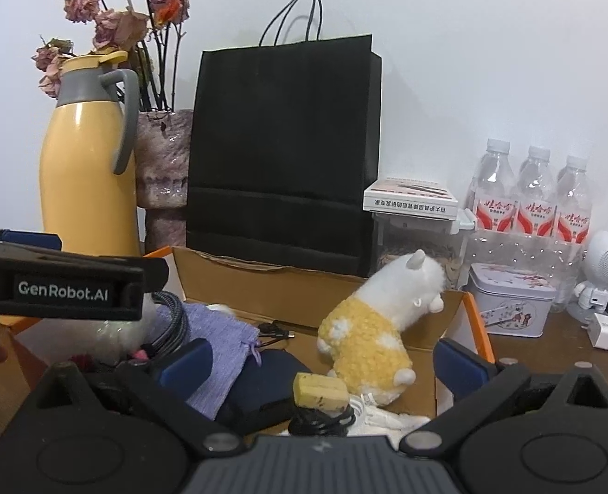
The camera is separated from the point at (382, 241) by 396 millimetres.
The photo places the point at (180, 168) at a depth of 482 millimetres.
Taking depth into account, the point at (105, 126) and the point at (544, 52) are 609 millimetres apart.
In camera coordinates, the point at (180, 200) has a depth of 489 millimetres.
